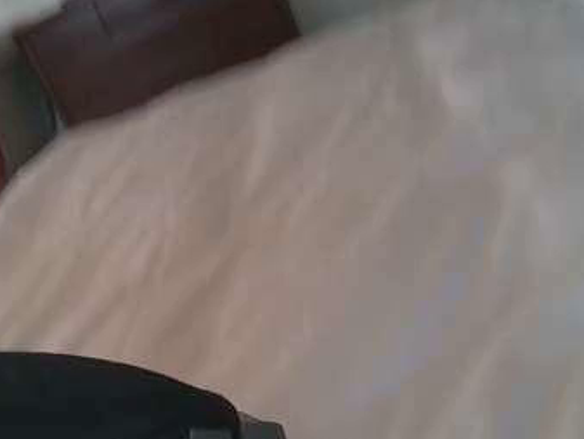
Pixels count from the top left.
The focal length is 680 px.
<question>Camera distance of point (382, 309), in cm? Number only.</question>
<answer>56.4</answer>
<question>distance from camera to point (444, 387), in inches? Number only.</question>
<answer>18.6</answer>
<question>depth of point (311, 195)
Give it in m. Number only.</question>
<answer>0.806</answer>
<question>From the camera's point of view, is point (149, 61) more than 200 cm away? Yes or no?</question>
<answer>yes</answer>
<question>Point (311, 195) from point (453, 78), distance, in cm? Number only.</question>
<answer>28.0</answer>
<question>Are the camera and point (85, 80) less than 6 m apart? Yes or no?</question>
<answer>yes</answer>
